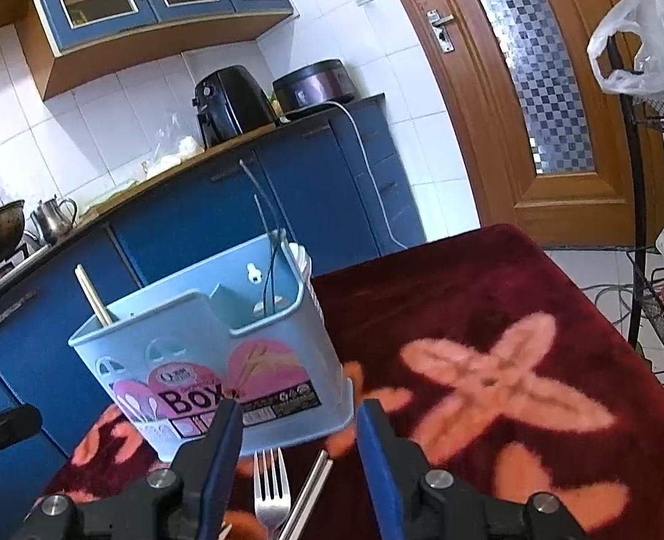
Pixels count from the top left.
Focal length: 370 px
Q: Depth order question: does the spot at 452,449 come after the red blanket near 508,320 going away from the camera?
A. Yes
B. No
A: B.
